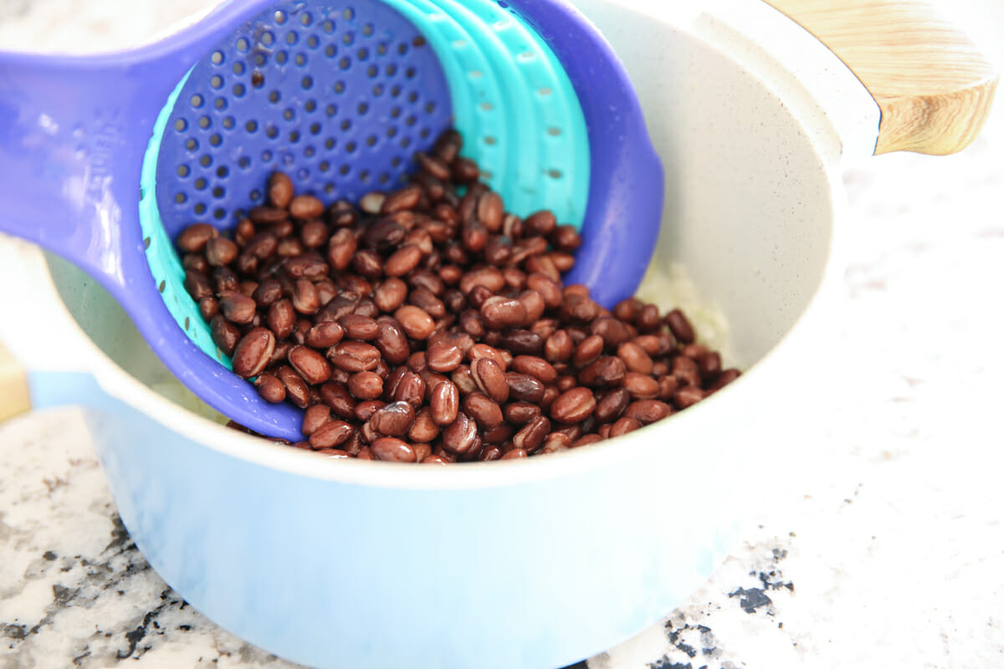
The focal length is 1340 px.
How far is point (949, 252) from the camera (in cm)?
37.6
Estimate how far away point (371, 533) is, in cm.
23.2
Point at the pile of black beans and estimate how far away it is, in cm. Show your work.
Position in the image: (433, 323)
Opposite edges: (185, 267), (719, 387)
Size in the image = sqrt((719 - 185)^2 + (387 - 267)^2) = 547 px
Actual size ≈ 13.5 cm
Distance = focal length * actual size / size in the image = 1340 * 13.5 / 547 = 33.1 cm
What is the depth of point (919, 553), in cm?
29.9
